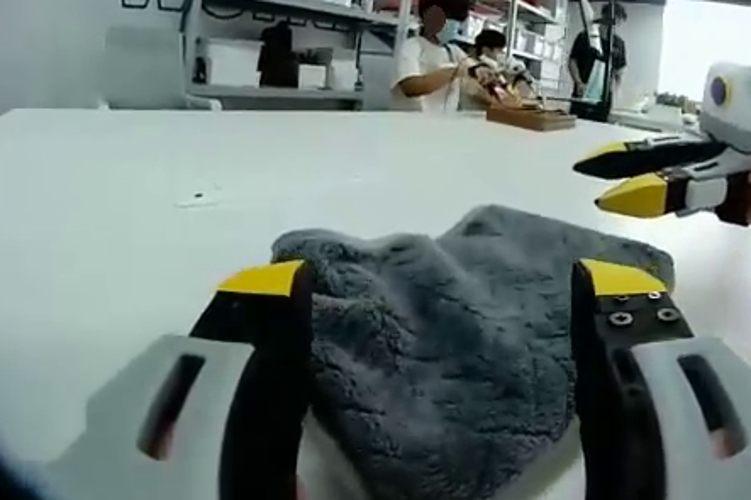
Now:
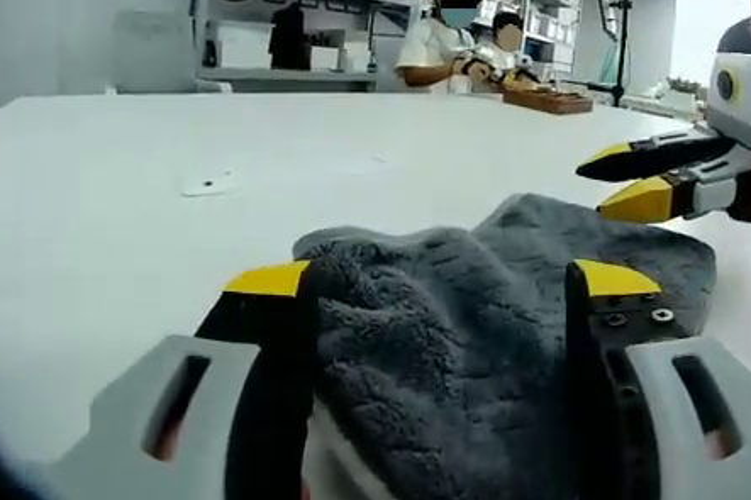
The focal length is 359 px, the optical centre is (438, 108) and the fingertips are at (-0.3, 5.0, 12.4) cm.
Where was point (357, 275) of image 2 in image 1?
[325, 269]
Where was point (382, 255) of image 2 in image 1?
[349, 254]
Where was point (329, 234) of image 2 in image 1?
[302, 234]
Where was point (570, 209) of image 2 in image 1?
[531, 218]
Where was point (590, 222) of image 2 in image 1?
[551, 231]
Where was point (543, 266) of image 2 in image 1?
[500, 270]
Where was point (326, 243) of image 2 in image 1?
[299, 241]
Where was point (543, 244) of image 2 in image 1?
[502, 251]
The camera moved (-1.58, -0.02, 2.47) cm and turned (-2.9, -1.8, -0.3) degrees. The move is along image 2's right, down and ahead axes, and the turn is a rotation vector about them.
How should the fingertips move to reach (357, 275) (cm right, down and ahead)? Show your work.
In image 1: (325, 269)
Lens distortion: too large to triangulate
Estimated depth ~ 13.3 cm
Right of the camera ~ -3.3 cm
Down from the camera ~ 6.9 cm
From the fingertips = (right, down, depth) - fingertips = (-3.3, 6.9, 13.3) - (-0.3, 5.0, 12.4) = (-3.0, 1.9, 0.9) cm
Is that point where the fingertips would close? no
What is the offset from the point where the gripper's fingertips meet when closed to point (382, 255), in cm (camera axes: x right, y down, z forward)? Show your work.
In image 1: (349, 254)
Lens distortion: too large to triangulate
Estimated depth ~ 15.7 cm
Right of the camera ~ -2.7 cm
Down from the camera ~ 6.9 cm
From the fingertips = (right, down, depth) - fingertips = (-2.7, 6.9, 15.7) - (-0.3, 5.0, 12.4) = (-2.4, 1.9, 3.3) cm
Is that point where the fingertips would close? no
